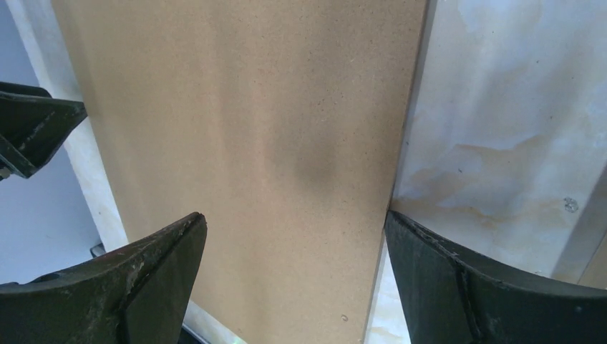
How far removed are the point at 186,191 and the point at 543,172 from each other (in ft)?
0.769

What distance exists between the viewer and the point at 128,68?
23.2 cm

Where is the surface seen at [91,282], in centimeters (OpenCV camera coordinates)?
(-4.7, 2.4, 6.7)

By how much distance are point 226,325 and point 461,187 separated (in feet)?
0.930

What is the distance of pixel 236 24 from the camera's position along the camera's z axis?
15.7 cm

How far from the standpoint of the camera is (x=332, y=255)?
18.3cm

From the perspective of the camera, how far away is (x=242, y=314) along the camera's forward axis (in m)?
0.286

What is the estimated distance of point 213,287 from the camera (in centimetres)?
29.8

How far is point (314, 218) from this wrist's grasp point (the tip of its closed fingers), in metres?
0.033

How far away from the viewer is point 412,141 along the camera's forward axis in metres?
0.128

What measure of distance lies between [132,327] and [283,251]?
13.1 centimetres

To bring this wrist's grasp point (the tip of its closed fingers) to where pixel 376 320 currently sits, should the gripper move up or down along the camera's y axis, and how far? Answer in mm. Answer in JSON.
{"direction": "down", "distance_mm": 67}

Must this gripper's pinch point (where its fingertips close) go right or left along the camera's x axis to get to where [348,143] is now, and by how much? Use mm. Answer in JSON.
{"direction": "right", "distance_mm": 25}

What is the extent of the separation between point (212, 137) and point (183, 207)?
0.092 m

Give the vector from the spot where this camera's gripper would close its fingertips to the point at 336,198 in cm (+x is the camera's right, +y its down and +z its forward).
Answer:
(2.1, -0.7, 1.5)

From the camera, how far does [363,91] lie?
13.2cm

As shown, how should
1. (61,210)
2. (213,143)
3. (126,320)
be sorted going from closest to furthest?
1. (126,320)
2. (213,143)
3. (61,210)

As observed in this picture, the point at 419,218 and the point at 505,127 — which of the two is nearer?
the point at 505,127

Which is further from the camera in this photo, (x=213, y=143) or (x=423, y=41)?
(x=213, y=143)

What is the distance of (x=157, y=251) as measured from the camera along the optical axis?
3.81 inches

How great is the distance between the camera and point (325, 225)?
17.7 centimetres

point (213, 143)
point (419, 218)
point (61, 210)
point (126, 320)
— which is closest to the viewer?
point (126, 320)

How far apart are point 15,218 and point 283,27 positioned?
490 mm

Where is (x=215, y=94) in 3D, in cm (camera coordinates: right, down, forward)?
(-5.3, -4.8, 18.7)

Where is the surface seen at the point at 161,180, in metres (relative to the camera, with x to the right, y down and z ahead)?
(-0.126, 0.005, 0.273)

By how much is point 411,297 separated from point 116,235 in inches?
16.49
